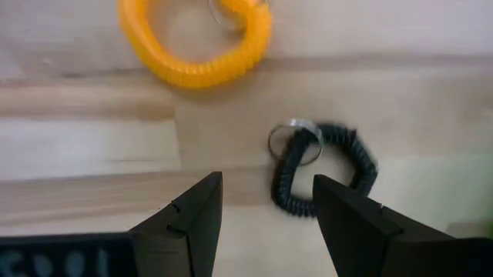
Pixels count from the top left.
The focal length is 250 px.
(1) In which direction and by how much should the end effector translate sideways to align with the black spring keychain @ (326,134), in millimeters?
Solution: Right by 31 millimeters
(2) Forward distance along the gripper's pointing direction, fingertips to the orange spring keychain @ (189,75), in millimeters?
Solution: 17 millimeters
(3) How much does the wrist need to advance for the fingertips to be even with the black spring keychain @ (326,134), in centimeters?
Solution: 3.1 centimeters
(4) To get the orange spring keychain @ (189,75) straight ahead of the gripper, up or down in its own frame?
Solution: Up
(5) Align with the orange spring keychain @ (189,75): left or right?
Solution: Left
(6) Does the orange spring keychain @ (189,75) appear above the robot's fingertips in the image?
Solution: Yes
